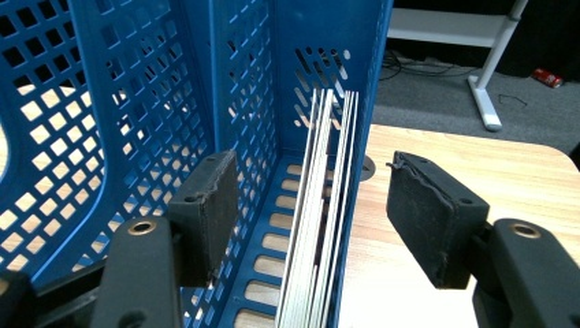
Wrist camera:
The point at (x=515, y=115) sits 4.6 feet from the camera.
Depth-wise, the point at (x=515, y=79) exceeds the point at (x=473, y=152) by 4.1 feet.
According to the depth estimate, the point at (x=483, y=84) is 4.8 feet from the camera.
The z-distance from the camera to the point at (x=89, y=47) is 0.6 feet.
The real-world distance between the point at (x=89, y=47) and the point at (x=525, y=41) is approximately 6.4 feet.
